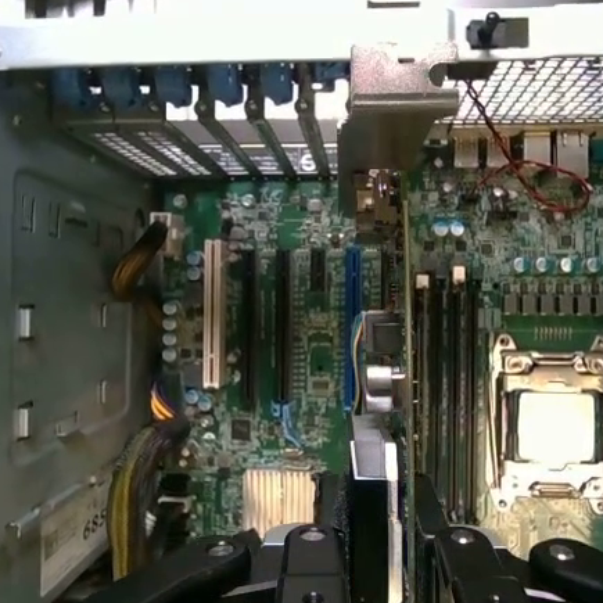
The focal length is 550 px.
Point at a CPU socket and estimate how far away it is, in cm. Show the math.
Position in the image: (552, 408)
Edge pixels: (554, 497), (558, 353)
Apparent size = √((558 - 554)² + (497 - 353)²) = 144 px
Actual size ≈ 8.3 cm
Distance = focal length × actual size / apparent size = 550 × 8.3 / 144 = 31.7 cm
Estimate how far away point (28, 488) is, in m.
0.213
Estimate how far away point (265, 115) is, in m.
0.222
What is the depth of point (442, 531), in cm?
10.1
